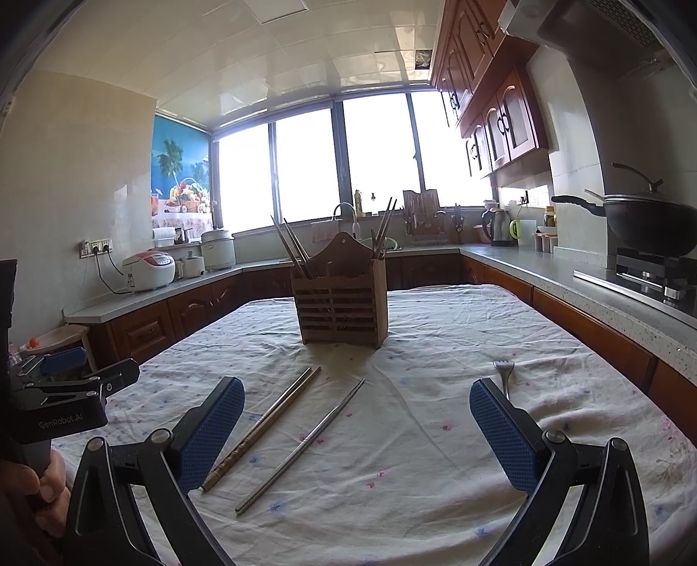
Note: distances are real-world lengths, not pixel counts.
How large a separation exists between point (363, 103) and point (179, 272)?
6.864ft

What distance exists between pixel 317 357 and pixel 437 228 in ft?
5.537

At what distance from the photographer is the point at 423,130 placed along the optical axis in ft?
6.811

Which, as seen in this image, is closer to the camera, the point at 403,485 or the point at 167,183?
the point at 403,485

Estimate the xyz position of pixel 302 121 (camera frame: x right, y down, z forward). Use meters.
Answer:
(-0.446, -1.564, 2.258)

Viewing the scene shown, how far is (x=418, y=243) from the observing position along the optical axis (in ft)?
6.294

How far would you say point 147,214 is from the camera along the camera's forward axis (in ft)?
4.930

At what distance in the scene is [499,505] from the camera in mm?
112

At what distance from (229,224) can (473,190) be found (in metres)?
2.347

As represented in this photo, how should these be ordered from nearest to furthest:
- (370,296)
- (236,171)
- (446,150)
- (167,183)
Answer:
1. (370,296)
2. (167,183)
3. (446,150)
4. (236,171)

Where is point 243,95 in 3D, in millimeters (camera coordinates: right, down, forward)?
(-939, -1690, 1870)

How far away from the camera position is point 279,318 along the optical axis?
631mm

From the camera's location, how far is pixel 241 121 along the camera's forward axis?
2281 millimetres

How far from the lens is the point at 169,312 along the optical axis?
110.9cm

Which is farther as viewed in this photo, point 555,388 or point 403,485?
point 555,388

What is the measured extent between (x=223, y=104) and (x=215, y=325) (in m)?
2.353

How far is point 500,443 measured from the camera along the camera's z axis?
7.3 centimetres

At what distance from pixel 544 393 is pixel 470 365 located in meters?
0.113

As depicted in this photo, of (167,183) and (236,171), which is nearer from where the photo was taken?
(167,183)

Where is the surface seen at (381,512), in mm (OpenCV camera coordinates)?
(21, 153, 132)

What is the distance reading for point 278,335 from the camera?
0.514 meters

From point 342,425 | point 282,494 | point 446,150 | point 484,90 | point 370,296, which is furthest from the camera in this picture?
point 446,150

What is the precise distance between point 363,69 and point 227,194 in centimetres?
177.6
